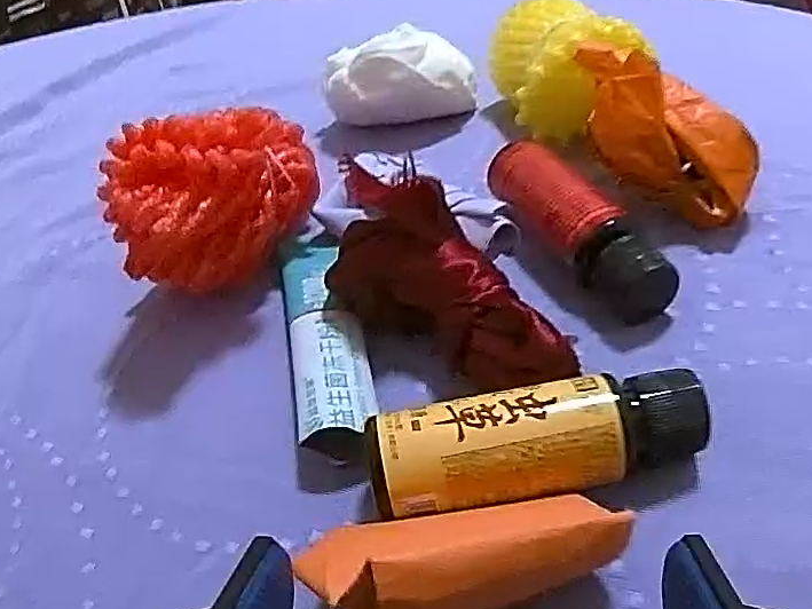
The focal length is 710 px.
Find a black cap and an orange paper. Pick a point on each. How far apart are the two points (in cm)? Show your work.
Black cap: pixel (671, 422), depth: about 14.2 cm
Orange paper: pixel (397, 577), depth: about 11.5 cm
Gap across the image: about 5.8 cm
Depth gap = 14.2 - 11.5 = 2.7 cm
Distance = sqrt(gap across the image^2 + depth gap^2) = sqrt(5.8^2 + 2.7^2) = 6.4 cm
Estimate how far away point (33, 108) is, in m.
0.350
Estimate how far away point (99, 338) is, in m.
0.201
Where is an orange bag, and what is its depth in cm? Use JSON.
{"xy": [659, 133], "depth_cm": 19.3}
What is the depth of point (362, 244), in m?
0.174
